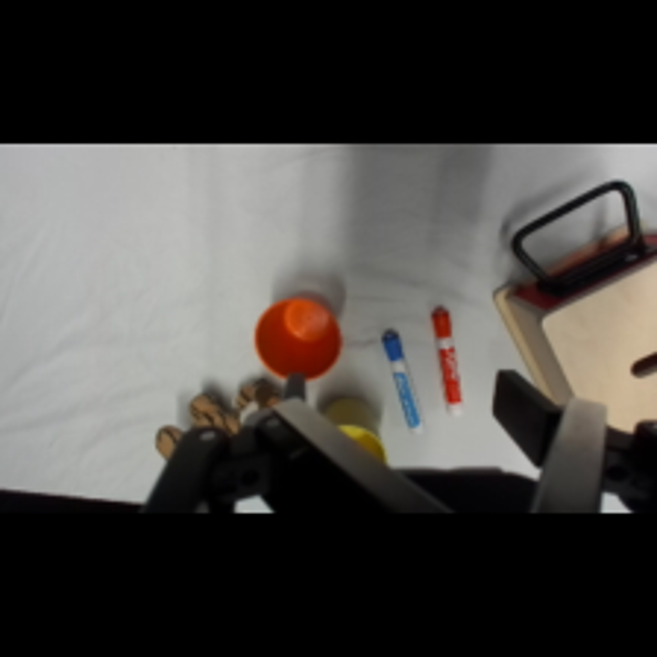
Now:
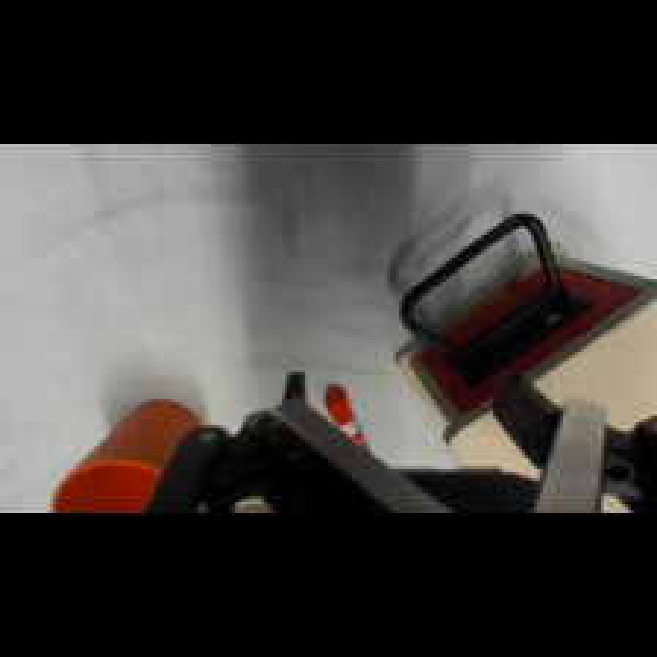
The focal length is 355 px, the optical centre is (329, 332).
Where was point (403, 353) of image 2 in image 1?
[500, 290]
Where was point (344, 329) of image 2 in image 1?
[458, 263]
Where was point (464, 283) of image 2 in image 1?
[559, 241]
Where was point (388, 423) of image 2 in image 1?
[476, 349]
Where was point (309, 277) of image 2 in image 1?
[441, 217]
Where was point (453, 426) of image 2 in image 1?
[545, 314]
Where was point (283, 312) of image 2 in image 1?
[416, 241]
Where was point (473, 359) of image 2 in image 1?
[563, 284]
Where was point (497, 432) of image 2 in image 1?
[579, 319]
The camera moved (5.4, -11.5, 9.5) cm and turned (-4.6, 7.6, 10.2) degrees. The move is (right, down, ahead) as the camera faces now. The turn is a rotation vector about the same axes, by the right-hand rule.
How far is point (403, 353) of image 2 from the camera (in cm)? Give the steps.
Match in image 1: (500, 290)
Lens distortion: small
With the camera's turn undone = (500, 290) rotated by (4.6, -7.6, -10.2) degrees = (435, 239)
Shift in y = 239 - 353 = -114 px
Pixels from centre = 239 - 332 = -93 px
Depth = (focal length · move down - pixels from centre · move ahead) / shift = (355 · (-11.5) - (-93) · 9.5) / (-114) = (-4082.5 - (-883.5)) / (-114) = -3199 / (-114) = 28.1 cm
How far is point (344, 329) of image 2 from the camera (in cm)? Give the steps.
Match in image 1: (458, 263)
Lens distortion: small
With the camera's turn undone = (458, 263) rotated by (4.6, -7.6, -10.2) degrees = (393, 219)
Shift in y = 219 - 329 = -110 px
Pixels from centre = 219 - 332 = -113 px
Depth = (focal length · move down - pixels from centre · move ahead) / shift = (355 · (-11.5) - (-113) · 9.5) / (-110) = (-4082.5 - (-1073.5)) / (-110) = -3009 / (-110) = 27.4 cm
